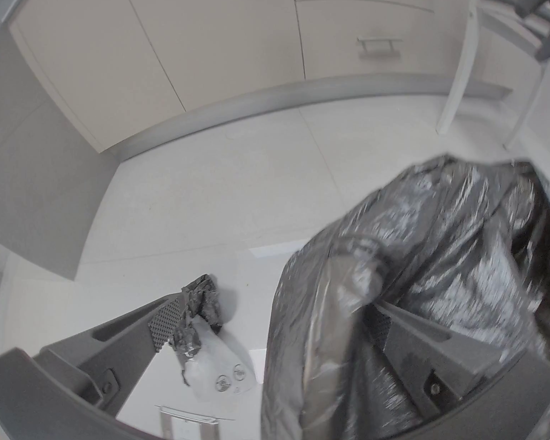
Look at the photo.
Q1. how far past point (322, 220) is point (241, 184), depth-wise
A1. It's 7.9 centimetres deeper.

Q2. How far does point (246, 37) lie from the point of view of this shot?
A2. Around 33.1 centimetres.

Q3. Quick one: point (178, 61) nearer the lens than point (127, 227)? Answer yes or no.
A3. Yes.

